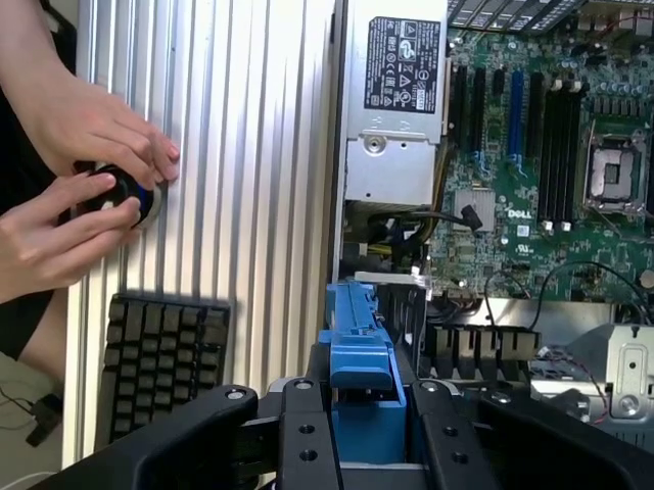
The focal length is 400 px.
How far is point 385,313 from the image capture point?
30.5cm

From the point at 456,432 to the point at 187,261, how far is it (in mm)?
404

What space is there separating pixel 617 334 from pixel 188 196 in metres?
0.447

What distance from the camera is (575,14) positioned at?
414 mm

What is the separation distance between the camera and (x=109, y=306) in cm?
41.0

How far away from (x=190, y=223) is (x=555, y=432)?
0.416 meters

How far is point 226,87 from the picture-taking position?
1.445 ft

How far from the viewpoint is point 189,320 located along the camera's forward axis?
412 millimetres

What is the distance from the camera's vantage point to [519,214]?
43.8 centimetres

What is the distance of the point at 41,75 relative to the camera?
0.396m

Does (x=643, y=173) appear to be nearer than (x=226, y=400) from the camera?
No

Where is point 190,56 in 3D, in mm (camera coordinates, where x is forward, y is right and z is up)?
(438, -149, 212)

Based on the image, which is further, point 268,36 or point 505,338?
point 268,36

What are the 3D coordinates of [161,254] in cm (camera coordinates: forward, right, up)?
(44.5, -18.3, -0.6)

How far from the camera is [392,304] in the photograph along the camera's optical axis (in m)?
0.298

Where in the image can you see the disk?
(359, 352)

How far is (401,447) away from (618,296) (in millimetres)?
455
